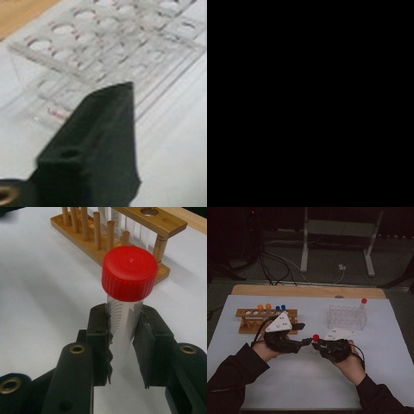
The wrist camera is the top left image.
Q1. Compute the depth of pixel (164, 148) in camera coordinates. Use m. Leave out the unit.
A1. 0.333

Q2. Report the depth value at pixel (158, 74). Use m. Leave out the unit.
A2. 0.394

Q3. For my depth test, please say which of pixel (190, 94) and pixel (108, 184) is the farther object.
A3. pixel (190, 94)

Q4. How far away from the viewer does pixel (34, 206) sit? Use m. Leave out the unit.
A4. 0.074

